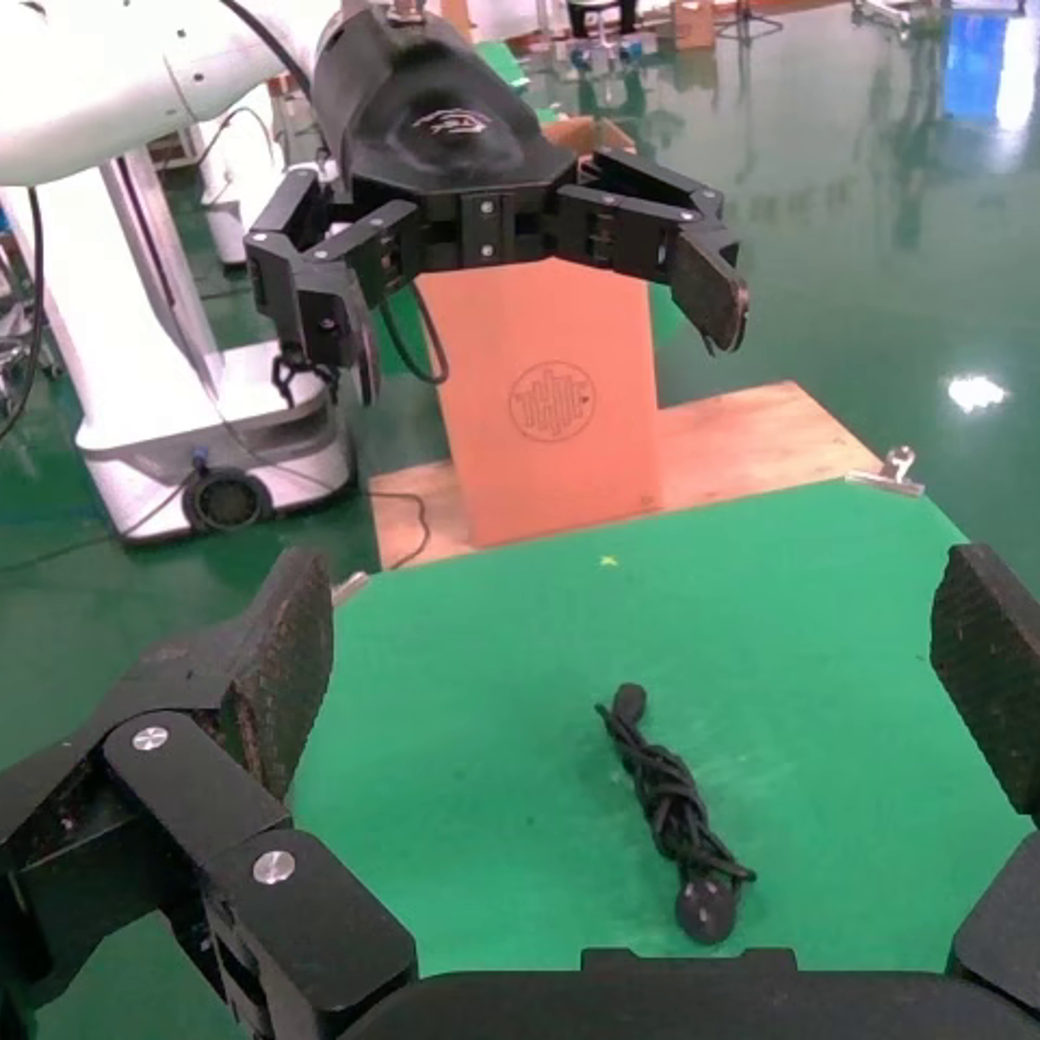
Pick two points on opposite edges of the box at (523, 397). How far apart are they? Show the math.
Actual size ≈ 34.9 cm
Edge pixels: (442, 413), (653, 373)
Apparent size = √((653 - 442)² + (413 - 373)²) = 215 px
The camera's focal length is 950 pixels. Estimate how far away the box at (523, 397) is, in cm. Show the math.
Distance = focal length · actual size / apparent size = 950 · 34.9 / 215 = 154.2 cm
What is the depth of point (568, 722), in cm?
66.6
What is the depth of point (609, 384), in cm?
154.6
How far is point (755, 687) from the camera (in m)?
0.668
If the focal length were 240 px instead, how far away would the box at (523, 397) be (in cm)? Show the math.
Distance = focal length · actual size / apparent size = 240 · 34.9 / 215 = 39.0 cm
